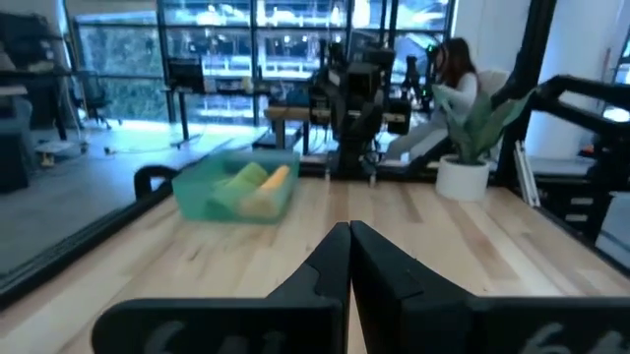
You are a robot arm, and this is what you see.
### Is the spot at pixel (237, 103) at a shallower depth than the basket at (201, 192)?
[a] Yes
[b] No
[b] No

